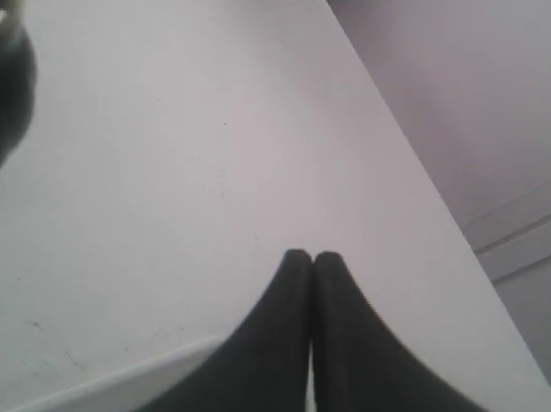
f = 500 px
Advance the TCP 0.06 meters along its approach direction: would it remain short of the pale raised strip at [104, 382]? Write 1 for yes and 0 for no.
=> 1
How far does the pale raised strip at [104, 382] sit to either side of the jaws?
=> Maybe 0.105 meters to the left.
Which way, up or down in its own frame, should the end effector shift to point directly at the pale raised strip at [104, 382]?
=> Move down.
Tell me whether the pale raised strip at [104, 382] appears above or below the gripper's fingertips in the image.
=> In the image, the pale raised strip at [104, 382] is below the gripper's fingertips.
